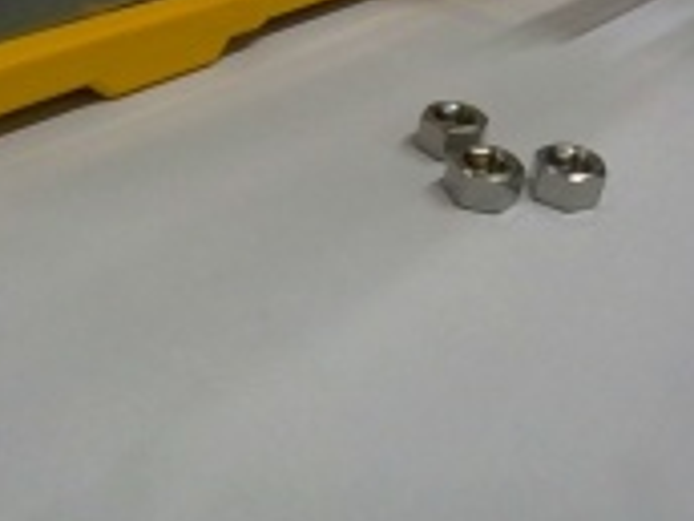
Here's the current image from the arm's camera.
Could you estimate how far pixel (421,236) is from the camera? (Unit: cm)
The z-distance from the camera to pixel (421,236) is 25.1 cm.

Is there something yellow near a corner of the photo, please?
Yes, there is.

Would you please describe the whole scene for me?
Three shiny metal hex nuts sit close together on a plain, pale surface, toward the upper right. Part of a yellow object with a grey area shows in the upper left corner. The rest of the surface is mostly empty, with soft shadows across it.

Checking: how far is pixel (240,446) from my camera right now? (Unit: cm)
Pixel (240,446) appears at a camera distance of 18.1 cm.

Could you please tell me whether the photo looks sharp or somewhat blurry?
Somewhat blurry.

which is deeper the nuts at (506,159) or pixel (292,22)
In terms of distance to the camera, between the nuts at (506,159) and pixel (292,22) the larger belongs to pixel (292,22).

